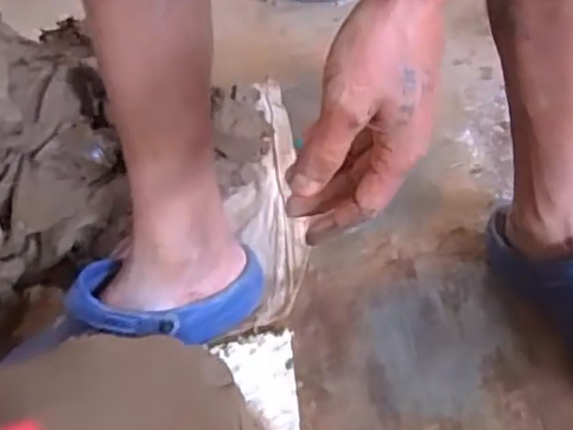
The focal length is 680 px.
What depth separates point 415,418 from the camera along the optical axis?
2.001 ft

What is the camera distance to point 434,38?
0.345 m

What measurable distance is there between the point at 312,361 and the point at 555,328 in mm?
228

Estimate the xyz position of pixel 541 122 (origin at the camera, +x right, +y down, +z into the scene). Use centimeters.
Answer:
(21.1, -7.4, 53.4)

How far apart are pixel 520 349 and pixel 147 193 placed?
0.365 meters

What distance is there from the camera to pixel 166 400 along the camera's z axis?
19.96 inches

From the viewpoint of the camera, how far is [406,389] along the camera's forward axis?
634 mm

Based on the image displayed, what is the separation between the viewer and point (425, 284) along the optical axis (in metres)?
0.708

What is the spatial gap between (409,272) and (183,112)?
0.935ft

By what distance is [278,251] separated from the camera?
0.803 metres

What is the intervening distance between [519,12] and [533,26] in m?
0.015

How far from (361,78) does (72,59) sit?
22.04 inches

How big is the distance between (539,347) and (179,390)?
1.030ft

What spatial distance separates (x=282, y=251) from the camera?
800mm

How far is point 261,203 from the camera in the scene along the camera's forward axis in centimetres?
87.0

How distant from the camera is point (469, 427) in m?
0.591

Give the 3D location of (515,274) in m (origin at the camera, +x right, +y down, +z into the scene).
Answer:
(0.221, 0.058, 0.645)

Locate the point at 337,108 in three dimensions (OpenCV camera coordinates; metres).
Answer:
(0.027, -0.054, 0.344)
